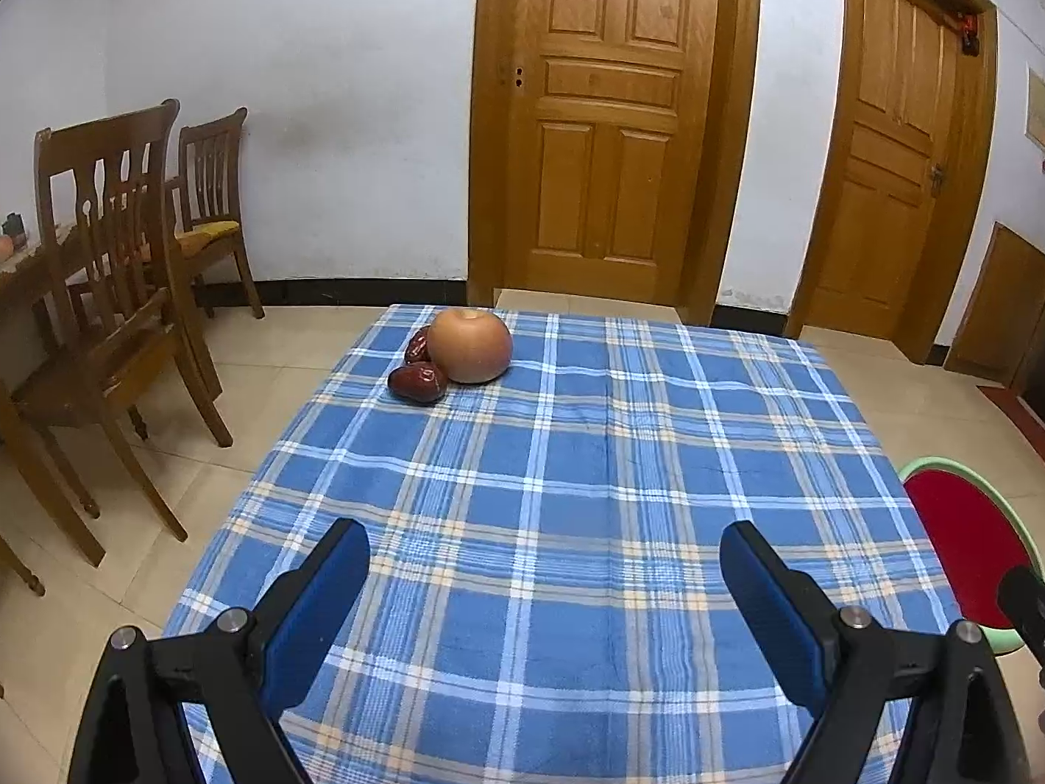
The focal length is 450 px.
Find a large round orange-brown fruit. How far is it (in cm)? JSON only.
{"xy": [470, 344], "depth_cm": 37.7}
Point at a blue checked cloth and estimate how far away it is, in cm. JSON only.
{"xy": [544, 669], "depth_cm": 20.4}
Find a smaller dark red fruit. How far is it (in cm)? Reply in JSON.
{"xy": [421, 383], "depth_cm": 36.8}
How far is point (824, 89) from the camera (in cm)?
114.7
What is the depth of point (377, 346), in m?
0.454
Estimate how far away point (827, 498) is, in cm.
30.8
